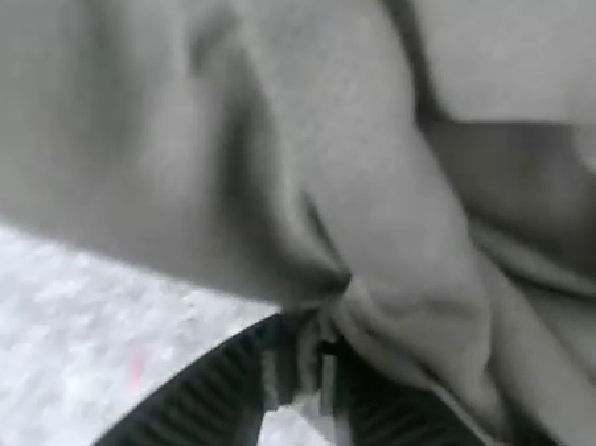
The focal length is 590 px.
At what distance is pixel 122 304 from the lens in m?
0.122

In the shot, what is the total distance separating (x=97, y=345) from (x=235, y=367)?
0.036 m

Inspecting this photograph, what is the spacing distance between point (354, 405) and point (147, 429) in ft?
0.113

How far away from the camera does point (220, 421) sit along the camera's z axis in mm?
97

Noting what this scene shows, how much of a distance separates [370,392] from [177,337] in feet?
0.140

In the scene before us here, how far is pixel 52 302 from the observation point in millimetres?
125

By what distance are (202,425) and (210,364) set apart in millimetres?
15

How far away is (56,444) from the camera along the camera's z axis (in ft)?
0.492

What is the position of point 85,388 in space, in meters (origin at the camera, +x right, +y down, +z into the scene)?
(-0.048, 0.037, 0.137)

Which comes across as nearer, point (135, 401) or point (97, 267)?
point (97, 267)

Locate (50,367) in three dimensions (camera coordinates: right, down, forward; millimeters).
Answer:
(-54, 32, 135)

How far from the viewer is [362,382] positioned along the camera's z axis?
0.109m

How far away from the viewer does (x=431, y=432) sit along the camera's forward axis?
9.4cm

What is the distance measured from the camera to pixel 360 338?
116mm

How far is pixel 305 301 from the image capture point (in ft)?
0.389

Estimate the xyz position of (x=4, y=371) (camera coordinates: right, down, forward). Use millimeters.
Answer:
(-65, 33, 138)

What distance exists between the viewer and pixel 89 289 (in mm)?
121

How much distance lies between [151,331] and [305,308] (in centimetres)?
3.3
